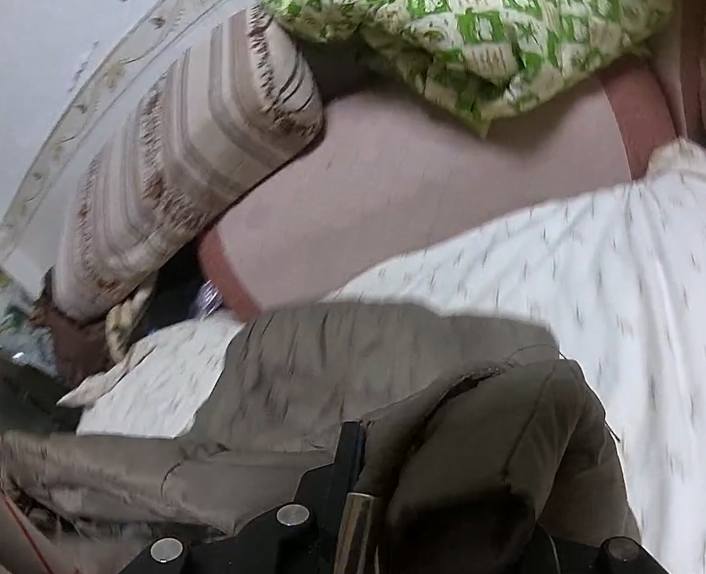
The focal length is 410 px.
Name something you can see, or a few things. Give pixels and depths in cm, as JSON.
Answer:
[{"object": "jacket", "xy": [342, 361], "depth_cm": 35.4}]

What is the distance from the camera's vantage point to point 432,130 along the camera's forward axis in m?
0.519

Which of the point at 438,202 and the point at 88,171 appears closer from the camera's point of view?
the point at 438,202

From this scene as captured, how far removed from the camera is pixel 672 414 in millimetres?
242

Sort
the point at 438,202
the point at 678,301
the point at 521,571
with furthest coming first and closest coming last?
the point at 438,202, the point at 678,301, the point at 521,571

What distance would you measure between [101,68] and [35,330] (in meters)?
0.798

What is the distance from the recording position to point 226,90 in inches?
20.58

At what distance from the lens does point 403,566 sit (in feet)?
0.233

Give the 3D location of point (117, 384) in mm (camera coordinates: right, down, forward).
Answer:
(-543, 206, 817)

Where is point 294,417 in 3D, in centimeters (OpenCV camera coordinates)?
(-5.2, 11.3, 34.7)

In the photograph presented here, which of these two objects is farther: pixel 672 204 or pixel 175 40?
pixel 175 40

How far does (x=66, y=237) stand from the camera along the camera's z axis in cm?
80.0

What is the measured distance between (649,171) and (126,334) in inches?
39.34

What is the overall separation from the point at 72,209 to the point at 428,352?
91.9 centimetres

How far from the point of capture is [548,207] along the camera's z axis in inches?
19.55

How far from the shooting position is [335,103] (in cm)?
63.7

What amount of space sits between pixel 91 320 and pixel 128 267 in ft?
0.817

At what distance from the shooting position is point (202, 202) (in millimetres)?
634
